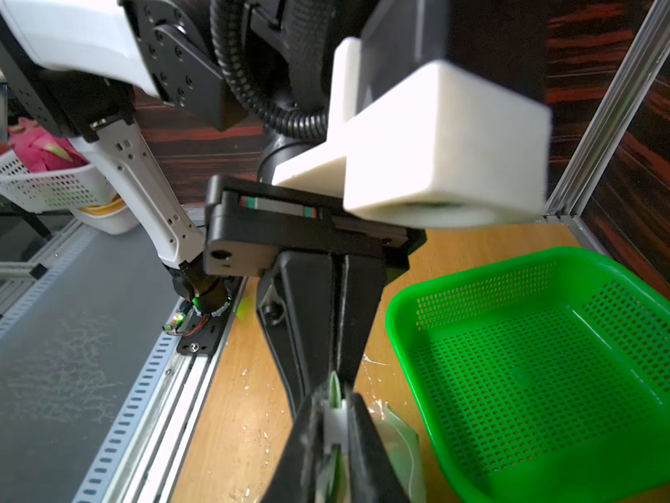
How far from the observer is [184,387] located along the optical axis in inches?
18.27

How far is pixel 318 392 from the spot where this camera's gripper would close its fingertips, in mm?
6

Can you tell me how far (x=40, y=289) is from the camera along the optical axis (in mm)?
631

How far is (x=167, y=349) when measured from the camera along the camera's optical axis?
0.511 meters

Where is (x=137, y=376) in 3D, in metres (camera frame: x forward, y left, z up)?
(0.480, 0.345, -0.203)

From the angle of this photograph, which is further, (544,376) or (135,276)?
(135,276)

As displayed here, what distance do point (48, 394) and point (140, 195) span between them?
39.8 centimetres

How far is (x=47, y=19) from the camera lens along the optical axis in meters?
0.207

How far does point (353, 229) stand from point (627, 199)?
0.701 metres

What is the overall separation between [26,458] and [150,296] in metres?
0.282

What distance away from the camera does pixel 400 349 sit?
0.384m

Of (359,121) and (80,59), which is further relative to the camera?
(80,59)

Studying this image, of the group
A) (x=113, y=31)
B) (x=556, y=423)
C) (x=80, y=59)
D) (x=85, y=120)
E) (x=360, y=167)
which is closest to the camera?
(x=360, y=167)

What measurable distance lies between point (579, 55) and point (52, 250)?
1.250 metres

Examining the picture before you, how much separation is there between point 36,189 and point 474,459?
972 millimetres

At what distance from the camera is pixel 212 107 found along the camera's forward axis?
6.75 inches

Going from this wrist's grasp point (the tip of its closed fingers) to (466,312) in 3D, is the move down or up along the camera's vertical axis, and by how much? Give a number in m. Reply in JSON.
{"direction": "down", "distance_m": 0.046}

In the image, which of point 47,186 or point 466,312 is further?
point 47,186

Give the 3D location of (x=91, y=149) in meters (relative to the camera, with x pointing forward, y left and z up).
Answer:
(0.299, 0.270, 0.105)

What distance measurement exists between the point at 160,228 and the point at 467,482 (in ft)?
1.536

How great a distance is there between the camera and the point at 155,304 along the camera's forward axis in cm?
58.1

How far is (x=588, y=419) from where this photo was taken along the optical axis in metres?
0.392

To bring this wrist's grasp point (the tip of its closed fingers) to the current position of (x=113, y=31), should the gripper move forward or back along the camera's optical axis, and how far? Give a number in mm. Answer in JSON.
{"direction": "forward", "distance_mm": 92}

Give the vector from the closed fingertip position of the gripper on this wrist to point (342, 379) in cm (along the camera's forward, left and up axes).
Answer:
(1.2, -0.5, 0.5)

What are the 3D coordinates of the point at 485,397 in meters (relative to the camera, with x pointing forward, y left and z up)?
(0.422, -0.220, -0.199)

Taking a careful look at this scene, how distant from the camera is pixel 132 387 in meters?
0.469

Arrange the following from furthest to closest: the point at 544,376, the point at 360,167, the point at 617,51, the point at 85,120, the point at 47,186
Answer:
the point at 47,186
the point at 617,51
the point at 544,376
the point at 85,120
the point at 360,167
